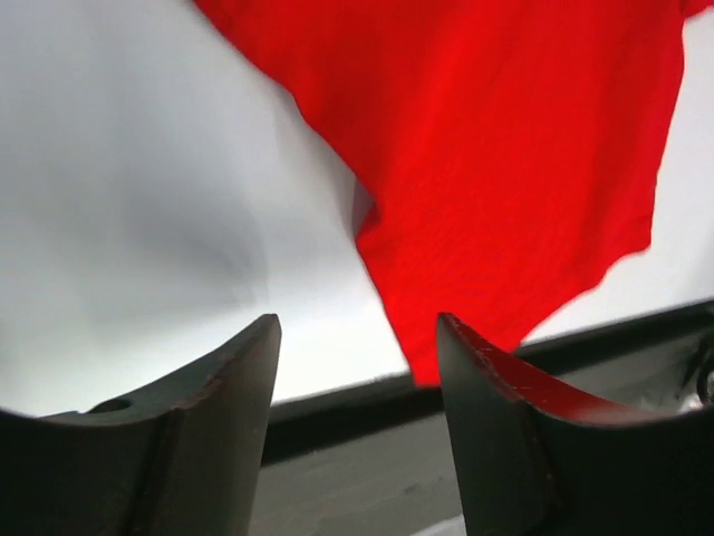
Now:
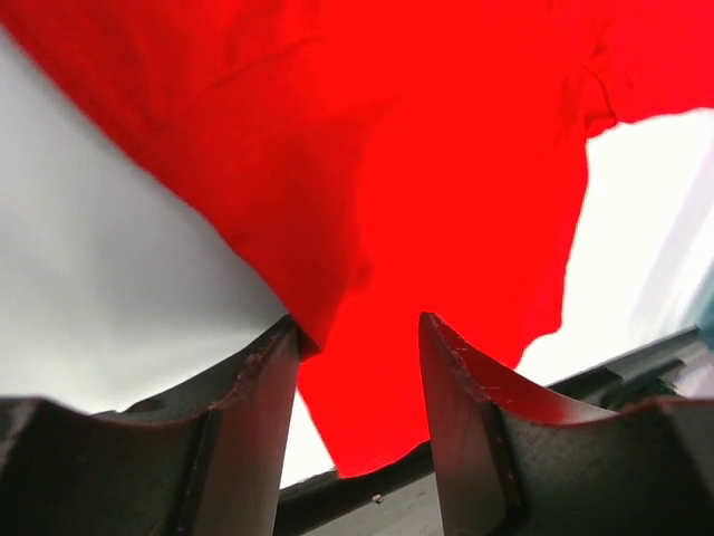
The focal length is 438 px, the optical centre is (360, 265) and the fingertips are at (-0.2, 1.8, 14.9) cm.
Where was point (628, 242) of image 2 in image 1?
out of view
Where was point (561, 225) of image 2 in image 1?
[650, 122]
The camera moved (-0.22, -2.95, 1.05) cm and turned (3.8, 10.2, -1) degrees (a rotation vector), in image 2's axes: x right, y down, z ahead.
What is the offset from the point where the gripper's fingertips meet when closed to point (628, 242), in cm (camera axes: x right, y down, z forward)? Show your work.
Same point in image 1: out of view, so can't triangulate
Depth: about 29.2 cm
Right of the camera: about 18.1 cm
Down from the camera: about -1.5 cm
From the fingertips = (right, down, depth) - fingertips = (18.1, -1.5, 29.2) - (-0.2, 1.8, 14.9) = (18.3, -3.3, 14.3) cm
If I closed now, would that point be between the fingertips? no
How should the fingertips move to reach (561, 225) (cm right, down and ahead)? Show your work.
Same point in image 1: (650, 122)
Lens distortion: small
With the camera's turn undone = (650, 122) rotated by (-3.8, -10.2, 1) degrees = (547, 169)
Disparity in y = 169 - 225 = -56 px
Pixels from centre = 169 - 265 = -96 px
Depth = (focal length * move down - pixels from centre * move ahead) / disparity = (438 * (-2.95) - (-96) * 1.05) / (-56) = (-1292.1 - (-100.8)) / (-56) = -1191.3 / (-56) = 21.3 cm
Right of the camera = (x - centre x) * depth / focal length = (561 - 360) * 21.3 / 438 = 9.8 cm
Down from the camera = (y - centre y) * depth / focal length = (225 - 265) * 21.3 / 438 = -1.9 cm
From the fingertips = (right, down, depth) - fingertips = (9.8, -1.9, 21.3) - (-0.2, 1.8, 14.9) = (10.0, -3.7, 6.4) cm
If I closed now, would that point be between the fingertips? no
